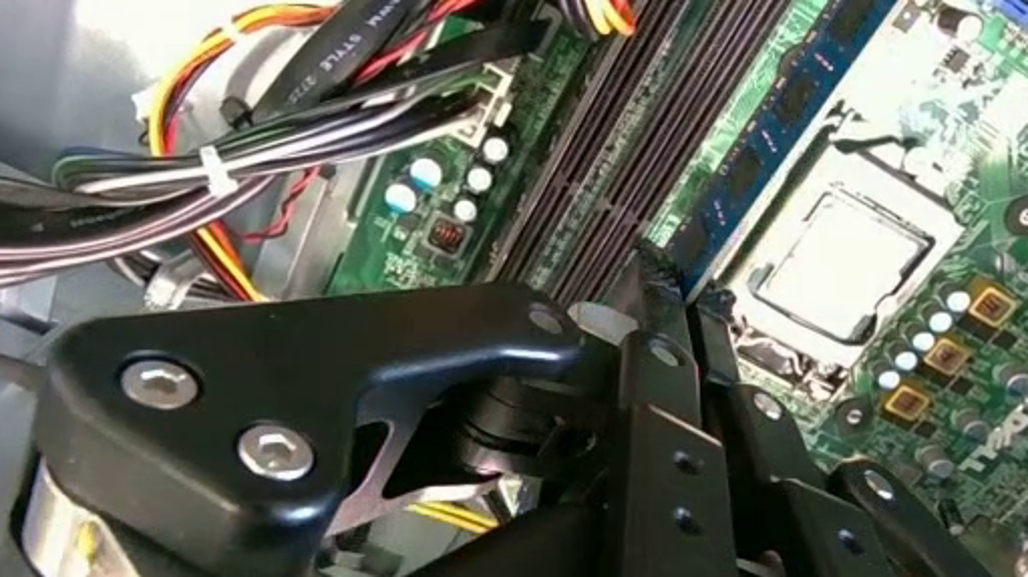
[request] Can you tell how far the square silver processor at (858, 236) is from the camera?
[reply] 209mm
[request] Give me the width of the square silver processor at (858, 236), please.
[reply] 55mm
